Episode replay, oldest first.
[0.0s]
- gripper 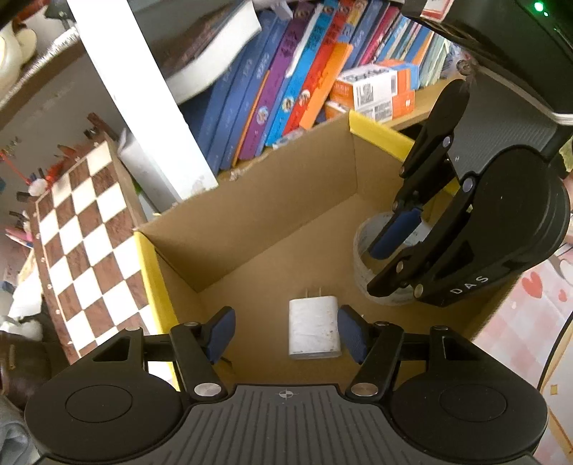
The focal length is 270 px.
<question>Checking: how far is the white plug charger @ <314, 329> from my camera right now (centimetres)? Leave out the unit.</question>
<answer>21.5</answer>
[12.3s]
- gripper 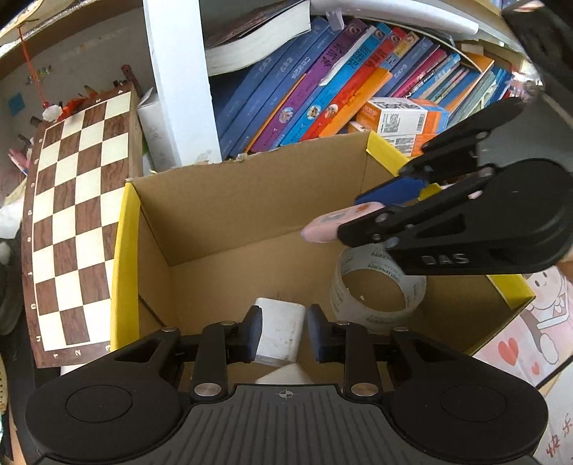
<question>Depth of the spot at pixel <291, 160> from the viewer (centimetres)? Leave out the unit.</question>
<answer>23.7</answer>
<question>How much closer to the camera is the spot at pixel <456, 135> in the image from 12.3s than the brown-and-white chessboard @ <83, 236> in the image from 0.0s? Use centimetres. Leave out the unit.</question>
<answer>7.8</answer>
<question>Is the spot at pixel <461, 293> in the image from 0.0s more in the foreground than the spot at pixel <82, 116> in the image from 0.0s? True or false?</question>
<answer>True.</answer>
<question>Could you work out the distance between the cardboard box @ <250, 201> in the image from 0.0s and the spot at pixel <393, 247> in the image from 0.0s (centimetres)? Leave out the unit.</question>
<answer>14.0</answer>
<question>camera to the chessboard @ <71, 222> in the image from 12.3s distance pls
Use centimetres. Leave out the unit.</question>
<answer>18.5</answer>
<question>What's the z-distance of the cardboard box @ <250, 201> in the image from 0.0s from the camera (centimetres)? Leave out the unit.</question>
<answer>25.1</answer>
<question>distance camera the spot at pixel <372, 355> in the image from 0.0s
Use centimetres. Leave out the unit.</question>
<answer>7.7</answer>
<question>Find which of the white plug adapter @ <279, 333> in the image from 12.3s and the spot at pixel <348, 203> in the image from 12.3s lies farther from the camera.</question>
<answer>spot at pixel <348, 203> in the image from 12.3s</answer>
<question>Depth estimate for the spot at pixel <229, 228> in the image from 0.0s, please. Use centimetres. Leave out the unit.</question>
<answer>25.8</answer>
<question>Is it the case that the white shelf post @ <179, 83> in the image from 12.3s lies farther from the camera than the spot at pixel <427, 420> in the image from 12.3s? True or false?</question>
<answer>True.</answer>
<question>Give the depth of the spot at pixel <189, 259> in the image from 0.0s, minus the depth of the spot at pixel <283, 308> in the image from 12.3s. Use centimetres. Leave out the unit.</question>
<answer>3.8</answer>
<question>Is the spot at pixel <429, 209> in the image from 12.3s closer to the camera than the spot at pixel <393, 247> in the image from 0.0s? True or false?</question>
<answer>True.</answer>
